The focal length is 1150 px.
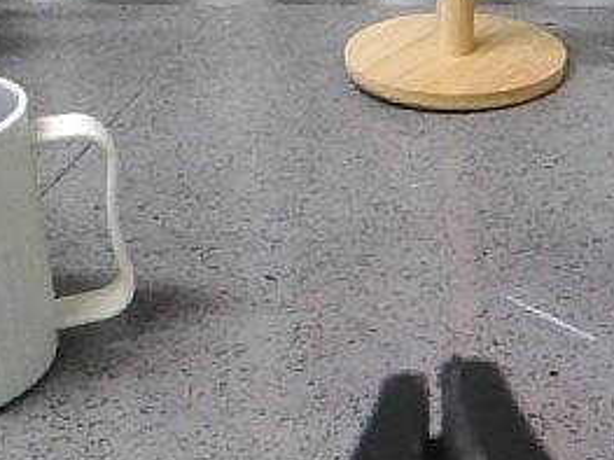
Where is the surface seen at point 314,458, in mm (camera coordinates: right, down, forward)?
(3, 70, 362)

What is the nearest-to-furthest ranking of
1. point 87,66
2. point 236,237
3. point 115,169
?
point 115,169, point 236,237, point 87,66

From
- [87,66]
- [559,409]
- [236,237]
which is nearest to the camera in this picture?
[559,409]

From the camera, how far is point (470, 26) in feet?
2.06

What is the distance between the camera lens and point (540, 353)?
15.70 inches

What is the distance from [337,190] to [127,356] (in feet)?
0.47

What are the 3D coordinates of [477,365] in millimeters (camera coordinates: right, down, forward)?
(16, 13, 111)

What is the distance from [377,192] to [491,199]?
0.05 meters

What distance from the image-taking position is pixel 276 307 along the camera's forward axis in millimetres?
439

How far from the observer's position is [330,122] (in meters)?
0.59

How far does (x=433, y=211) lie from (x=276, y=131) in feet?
0.40

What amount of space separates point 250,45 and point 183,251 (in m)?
0.25

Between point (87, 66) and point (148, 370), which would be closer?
point (148, 370)

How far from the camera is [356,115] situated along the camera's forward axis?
23.51 inches

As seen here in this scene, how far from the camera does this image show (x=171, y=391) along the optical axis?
39.9 cm

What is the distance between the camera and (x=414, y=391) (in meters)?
0.11

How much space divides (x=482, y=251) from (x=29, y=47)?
1.228 ft

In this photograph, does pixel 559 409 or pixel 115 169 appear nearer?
pixel 559 409

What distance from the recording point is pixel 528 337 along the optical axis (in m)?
0.41

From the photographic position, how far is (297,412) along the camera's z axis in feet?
1.25

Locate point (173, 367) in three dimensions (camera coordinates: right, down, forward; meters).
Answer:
(-0.045, 0.047, 0.411)

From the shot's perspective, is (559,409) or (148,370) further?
(148,370)

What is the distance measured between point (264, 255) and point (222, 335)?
2.29 inches
